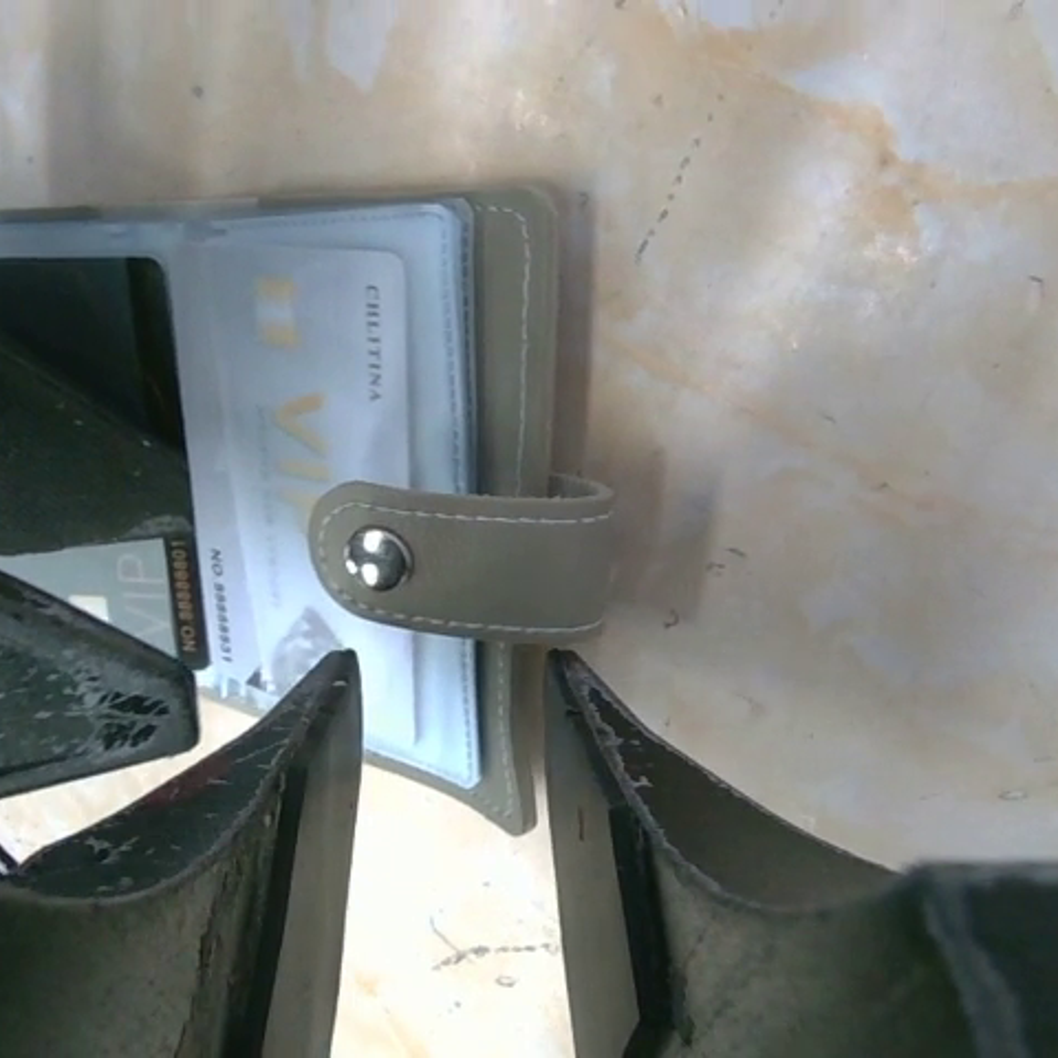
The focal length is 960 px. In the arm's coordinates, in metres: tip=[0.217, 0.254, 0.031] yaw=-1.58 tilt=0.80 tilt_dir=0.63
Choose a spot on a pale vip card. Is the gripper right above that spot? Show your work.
Pale vip card: pixel (300, 307)
Where the gripper would land: (463, 660)
Error right in the image ≈ -0.031 m
Error up in the image ≈ 0.054 m
Image right, in the arm's axes = (cos(yaw), sin(yaw)) = (cos(-1.58), sin(-1.58)) = (-0.009, -1.000)
Image up, in the arm's axes = (-sin(yaw), cos(yaw)) = (1.000, -0.009)
Move = error right · image right + error up · image up = -0.031 · (-0.009, -1.000) + 0.054 · (1.000, -0.009) = (0.054, 0.031) m
New position = tip + move = (0.217, 0.254) + (0.054, 0.031) = (0.271, 0.285) m
Distance to move = √(0.054² + 0.031²) = 0.062 m
Lined up (within 0.02 m)? 0.062 ≥ 0.02, so no
